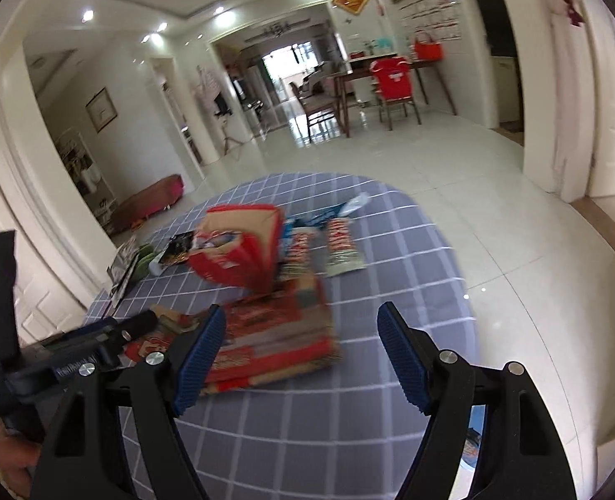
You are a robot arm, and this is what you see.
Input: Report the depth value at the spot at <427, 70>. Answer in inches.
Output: 91.1 in
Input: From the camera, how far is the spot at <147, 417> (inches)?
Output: 1.9 in
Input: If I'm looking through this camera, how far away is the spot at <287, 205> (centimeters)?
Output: 35.1 cm
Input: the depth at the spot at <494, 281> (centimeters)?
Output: 82.0 cm
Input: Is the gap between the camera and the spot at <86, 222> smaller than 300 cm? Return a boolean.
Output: true
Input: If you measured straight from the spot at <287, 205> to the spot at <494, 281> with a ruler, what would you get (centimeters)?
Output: 92.6 cm
